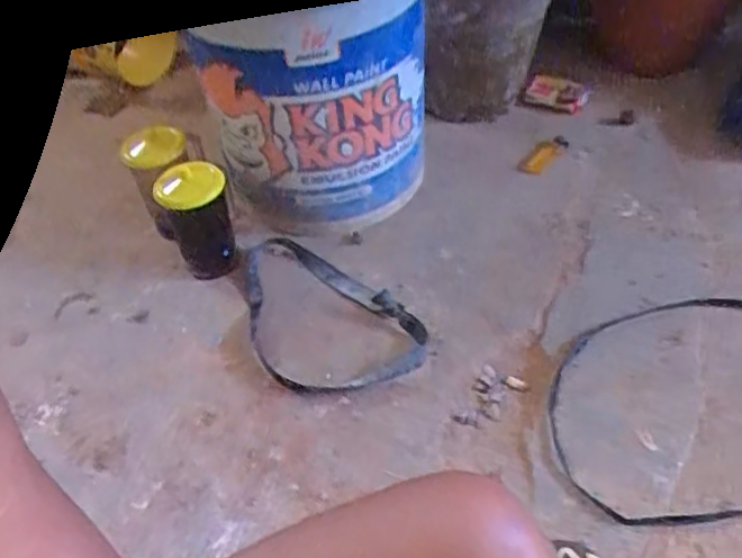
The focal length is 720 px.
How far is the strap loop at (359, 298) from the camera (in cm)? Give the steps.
Edge pixels: (242, 259), (425, 356)
True size ≈ 24.3 cm
Apparent size = √((425 - 242)² + (356 - 259)²) = 207 px
Depth = focal length × true size / apparent size = 720 × 24.3 / 207 = 84.5 cm
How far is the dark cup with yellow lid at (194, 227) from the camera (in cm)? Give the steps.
Edge pixels: (175, 165), (228, 273)
True size ≈ 14.3 cm
Apparent size = √((228 - 175)² + (273 - 165)²) = 120 px
Depth = focal length × true size / apparent size = 720 × 14.3 / 120 = 85.8 cm
